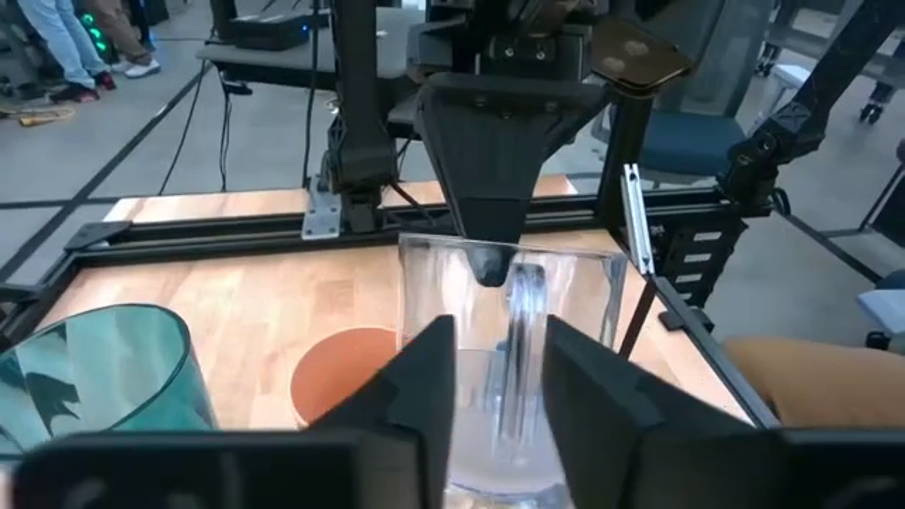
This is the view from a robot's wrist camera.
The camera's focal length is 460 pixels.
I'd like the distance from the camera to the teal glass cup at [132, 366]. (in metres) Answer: 0.262
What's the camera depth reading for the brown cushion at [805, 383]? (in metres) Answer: 0.549
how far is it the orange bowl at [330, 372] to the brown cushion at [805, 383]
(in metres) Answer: 0.573
